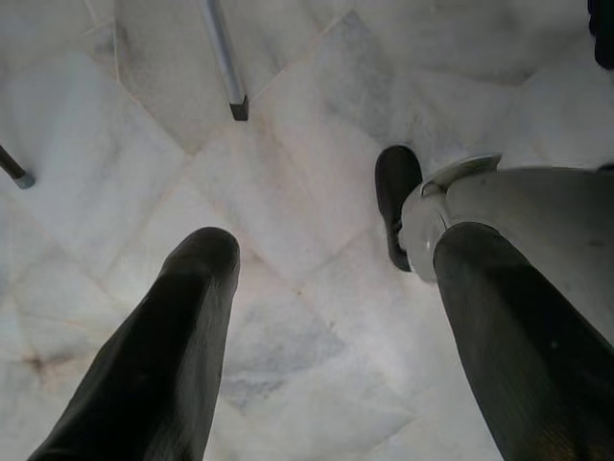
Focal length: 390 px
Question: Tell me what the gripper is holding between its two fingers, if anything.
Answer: Nothing, its fingers are open

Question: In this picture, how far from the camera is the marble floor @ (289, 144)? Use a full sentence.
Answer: The marble floor @ (289, 144) appears at a camera distance of 0.583 m.

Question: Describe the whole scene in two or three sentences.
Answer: The camera looks down at a pale, marble-like tiled floor with two dark gripper fingers spread apart in the foreground. A black shoe and a smooth greyish object are on the right. Thin leg-like poles with dark tips stand toward the upper left.

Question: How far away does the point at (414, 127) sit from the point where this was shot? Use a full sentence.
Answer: The scene depth at the point at (414, 127) is 0.562 m.

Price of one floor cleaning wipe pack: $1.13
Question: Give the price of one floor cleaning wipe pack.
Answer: $1.13

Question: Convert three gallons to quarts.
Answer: Three gallons is equal to 12 quarts.

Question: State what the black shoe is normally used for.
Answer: Wearing on a foot

